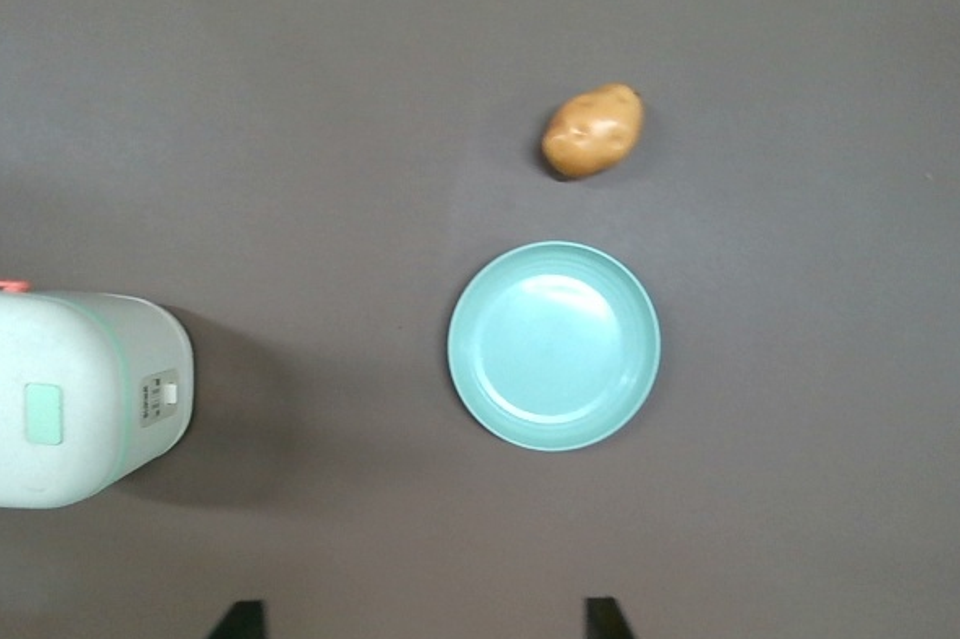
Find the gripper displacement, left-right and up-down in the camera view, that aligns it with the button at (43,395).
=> left: 29.7 centimeters, up: 0.8 centimeters
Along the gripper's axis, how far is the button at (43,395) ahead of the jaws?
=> 29.0 centimeters
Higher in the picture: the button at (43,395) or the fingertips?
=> the button at (43,395)
